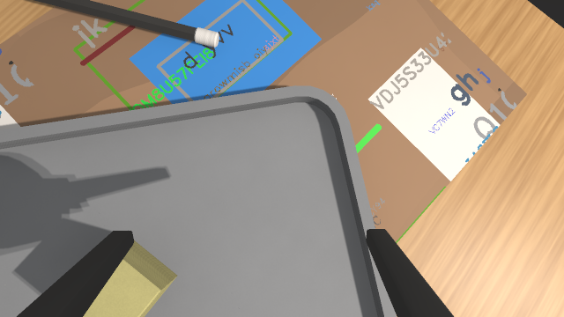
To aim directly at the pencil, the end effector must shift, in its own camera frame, up.
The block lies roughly 8 centimeters from the fingertips.
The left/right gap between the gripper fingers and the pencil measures 8 centimeters left.
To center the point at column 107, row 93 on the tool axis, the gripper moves 10 centimeters left and 3 centimeters up.
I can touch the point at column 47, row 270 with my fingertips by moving 12 centimeters left, 6 centimeters down and 5 centimeters forward.
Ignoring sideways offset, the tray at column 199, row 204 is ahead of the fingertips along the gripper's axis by 8 centimeters.
